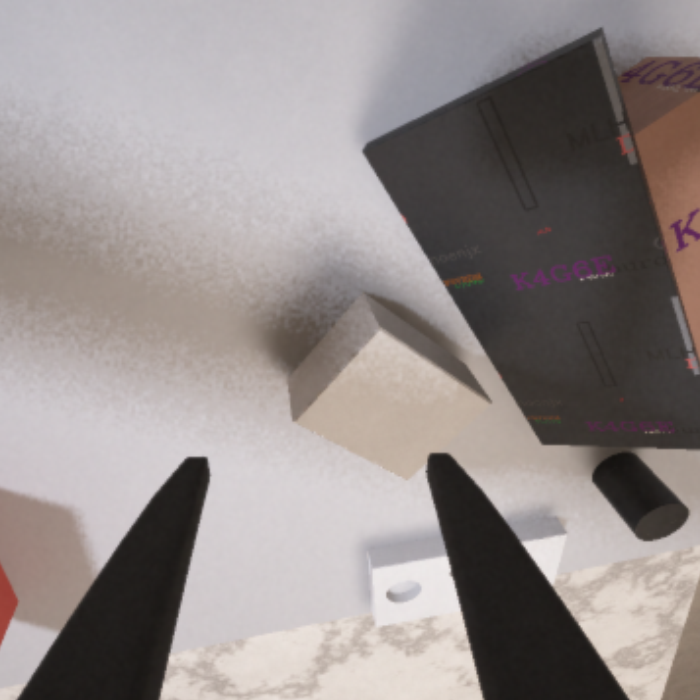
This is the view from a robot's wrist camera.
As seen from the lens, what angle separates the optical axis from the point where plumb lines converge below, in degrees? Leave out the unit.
34
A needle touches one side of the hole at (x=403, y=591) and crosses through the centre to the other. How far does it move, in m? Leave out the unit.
0.021
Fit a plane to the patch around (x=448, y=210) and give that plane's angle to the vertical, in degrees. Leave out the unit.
52
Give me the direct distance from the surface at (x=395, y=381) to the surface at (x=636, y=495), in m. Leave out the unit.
0.156
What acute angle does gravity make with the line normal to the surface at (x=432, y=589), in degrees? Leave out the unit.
1
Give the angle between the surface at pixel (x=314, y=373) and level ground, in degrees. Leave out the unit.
90
